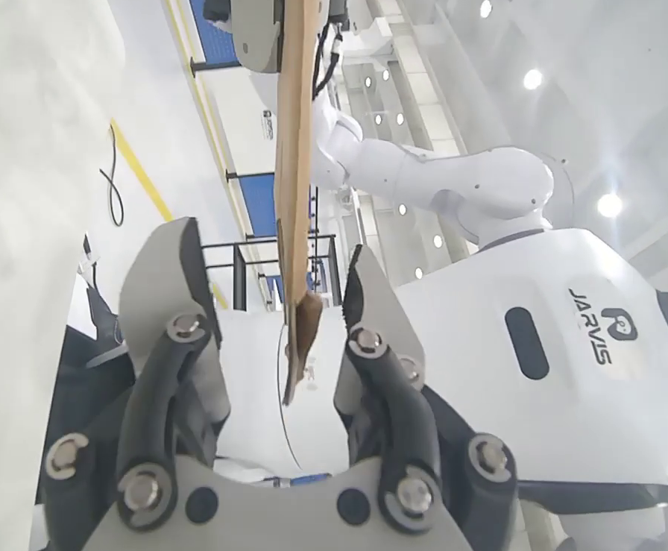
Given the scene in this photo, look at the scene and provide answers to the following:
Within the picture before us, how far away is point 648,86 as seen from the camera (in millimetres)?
3596

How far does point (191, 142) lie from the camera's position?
108.71 inches

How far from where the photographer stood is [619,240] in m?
4.351

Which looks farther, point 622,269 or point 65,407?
point 65,407

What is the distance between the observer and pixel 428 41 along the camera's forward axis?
5.699m

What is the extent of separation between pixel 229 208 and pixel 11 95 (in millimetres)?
3976

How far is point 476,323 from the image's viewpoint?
15.54 inches

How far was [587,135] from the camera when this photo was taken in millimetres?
4284

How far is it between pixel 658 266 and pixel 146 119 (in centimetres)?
509.5

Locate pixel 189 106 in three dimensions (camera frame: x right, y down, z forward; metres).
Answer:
(-1.207, -1.433, 2.793)

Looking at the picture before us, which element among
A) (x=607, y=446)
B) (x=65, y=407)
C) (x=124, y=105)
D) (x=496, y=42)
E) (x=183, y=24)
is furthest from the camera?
(x=496, y=42)

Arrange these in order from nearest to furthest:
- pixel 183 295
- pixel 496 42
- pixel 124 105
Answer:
1. pixel 183 295
2. pixel 124 105
3. pixel 496 42

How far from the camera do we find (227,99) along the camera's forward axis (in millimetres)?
3260

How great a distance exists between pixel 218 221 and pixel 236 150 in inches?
35.03

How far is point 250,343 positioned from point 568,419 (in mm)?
329

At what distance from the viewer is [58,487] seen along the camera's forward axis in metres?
0.059

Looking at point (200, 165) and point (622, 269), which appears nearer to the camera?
point (622, 269)

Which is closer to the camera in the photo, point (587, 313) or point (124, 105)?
point (587, 313)

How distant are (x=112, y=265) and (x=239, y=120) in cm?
255.6

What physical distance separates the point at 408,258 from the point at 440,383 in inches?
220.02

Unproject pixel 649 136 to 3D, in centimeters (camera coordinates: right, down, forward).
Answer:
(318.0, -139.0, 375.4)

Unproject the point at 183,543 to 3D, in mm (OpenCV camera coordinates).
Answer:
(-22, 40, 51)

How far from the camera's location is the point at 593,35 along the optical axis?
3.852m
